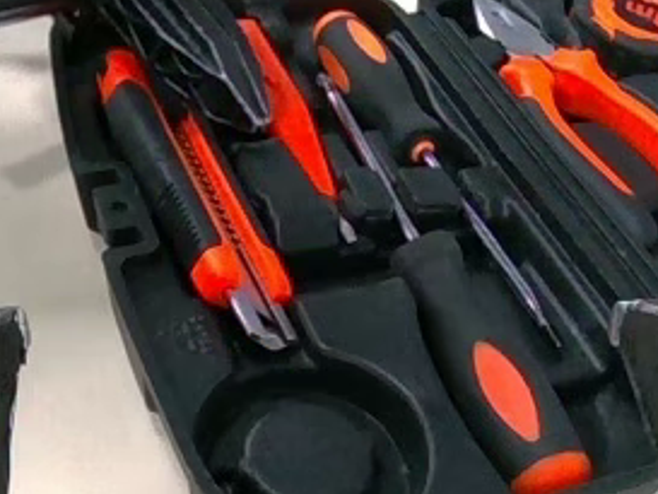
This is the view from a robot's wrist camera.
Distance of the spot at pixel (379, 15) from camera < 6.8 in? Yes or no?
No.
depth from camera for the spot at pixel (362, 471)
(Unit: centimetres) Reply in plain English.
The depth of the spot at pixel (362, 471) is 22.8 cm.
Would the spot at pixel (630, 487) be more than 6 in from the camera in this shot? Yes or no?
Yes.
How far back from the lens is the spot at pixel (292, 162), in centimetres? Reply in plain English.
The spot at pixel (292, 162) is at a depth of 30.8 cm.
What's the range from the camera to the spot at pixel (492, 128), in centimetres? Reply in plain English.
The camera sees the spot at pixel (492, 128) at a depth of 32.9 cm.
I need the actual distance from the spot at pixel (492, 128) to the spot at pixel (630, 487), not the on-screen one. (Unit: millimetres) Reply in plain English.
A straight line from the spot at pixel (492, 128) to the spot at pixel (630, 487) would be 141 mm long.
